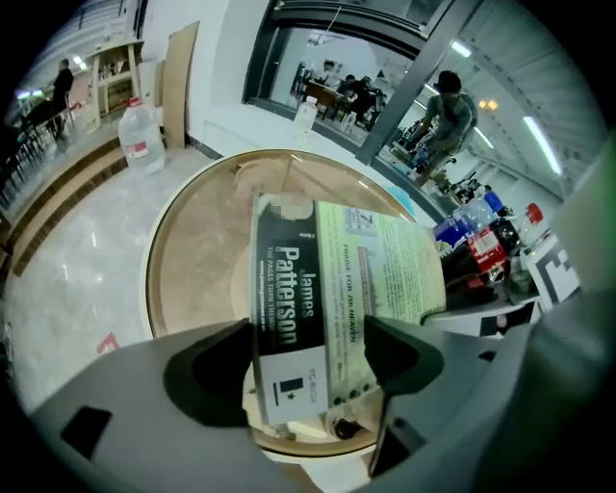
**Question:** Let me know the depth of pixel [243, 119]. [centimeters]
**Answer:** 59.1 cm.

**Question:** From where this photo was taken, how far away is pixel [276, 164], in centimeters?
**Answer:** 34.5 cm.

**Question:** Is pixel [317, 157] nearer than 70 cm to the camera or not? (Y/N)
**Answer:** Y.

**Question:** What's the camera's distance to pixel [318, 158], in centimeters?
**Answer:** 37.9 cm.

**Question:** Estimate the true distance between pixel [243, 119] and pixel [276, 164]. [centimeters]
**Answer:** 59.4 cm.

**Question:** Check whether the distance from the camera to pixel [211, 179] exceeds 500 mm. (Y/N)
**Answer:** N.

